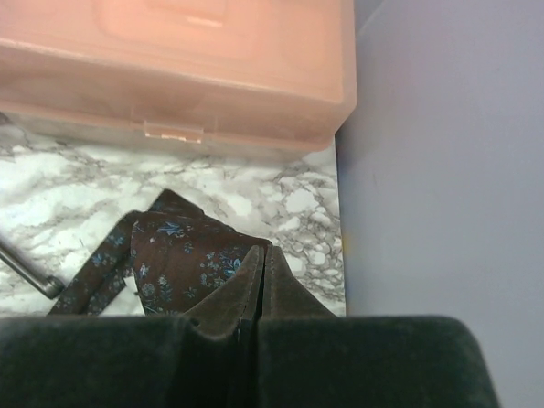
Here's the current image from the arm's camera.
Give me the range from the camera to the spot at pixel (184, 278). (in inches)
6.5 inches.
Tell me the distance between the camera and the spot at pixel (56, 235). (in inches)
19.1 inches.
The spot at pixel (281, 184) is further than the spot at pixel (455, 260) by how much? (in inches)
7.8 inches.
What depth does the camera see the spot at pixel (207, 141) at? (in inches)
18.5 inches.
